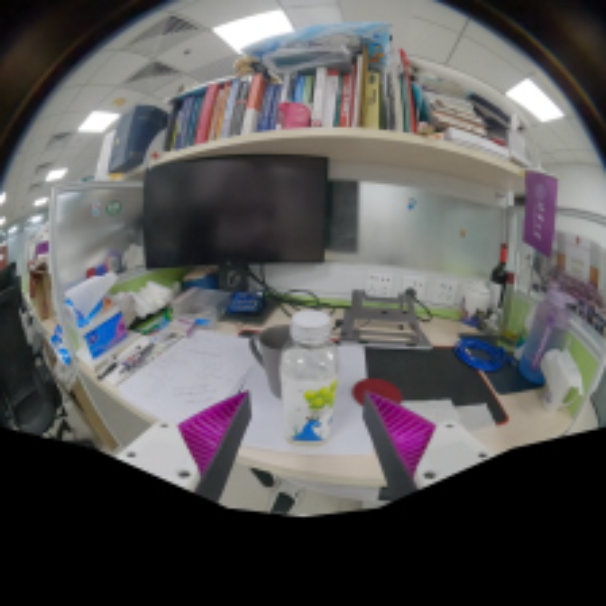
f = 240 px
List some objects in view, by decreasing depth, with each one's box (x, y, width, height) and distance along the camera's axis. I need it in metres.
1. black computer monitor: [143, 154, 184, 114], 0.611 m
2. blue cable coil: [454, 338, 55, 35], 0.491 m
3. white paper sheet: [119, 330, 138, 95], 0.419 m
4. black desk mat: [365, 346, 144, 79], 0.414 m
5. red round coaster: [352, 379, 51, 27], 0.389 m
6. gray mug: [249, 325, 40, 73], 0.372 m
7. white paper sheet: [243, 344, 130, 110], 0.297 m
8. clear plastic bottle: [281, 311, 57, 135], 0.208 m

